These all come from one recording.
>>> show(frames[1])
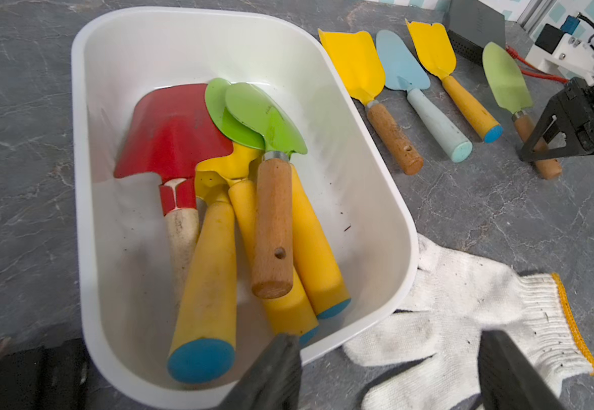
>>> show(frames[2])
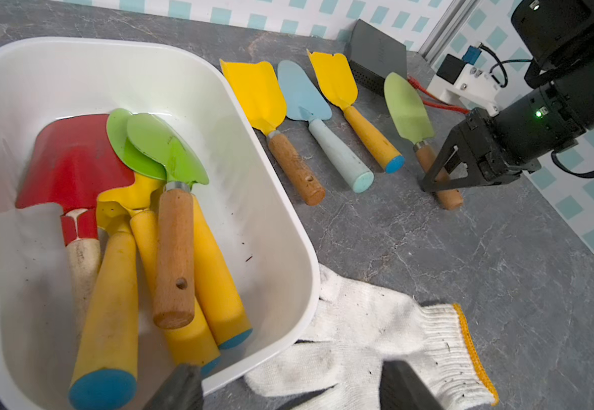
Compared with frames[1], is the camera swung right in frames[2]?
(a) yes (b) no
a
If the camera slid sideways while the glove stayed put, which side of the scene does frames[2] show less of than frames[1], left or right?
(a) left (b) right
a
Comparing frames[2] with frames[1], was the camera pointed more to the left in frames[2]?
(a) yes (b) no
b
